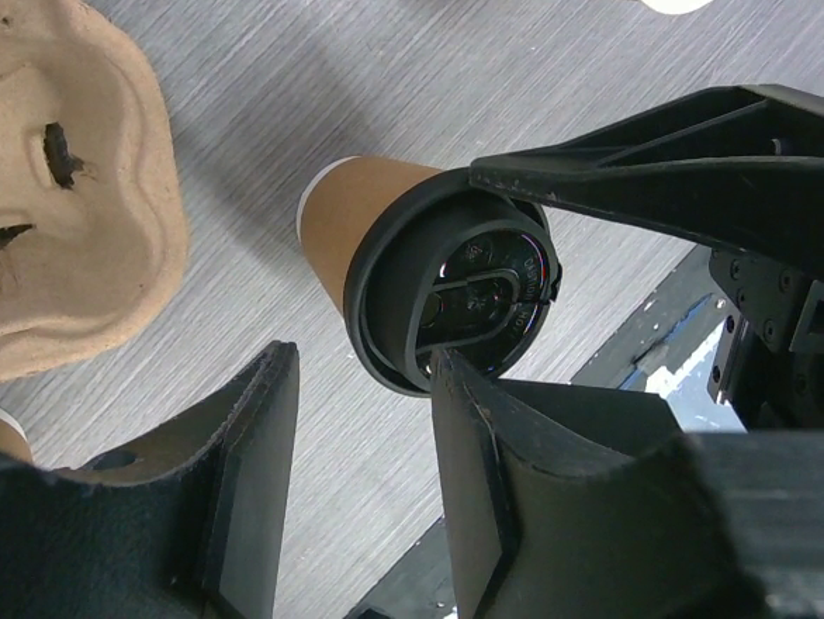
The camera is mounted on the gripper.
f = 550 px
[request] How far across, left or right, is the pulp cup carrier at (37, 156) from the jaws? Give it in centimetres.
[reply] Compared with the fingertips, the pulp cup carrier at (37, 156) sits off to the side by 10.5 centimeters to the left.
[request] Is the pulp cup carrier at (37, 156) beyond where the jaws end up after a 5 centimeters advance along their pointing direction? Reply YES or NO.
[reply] YES.
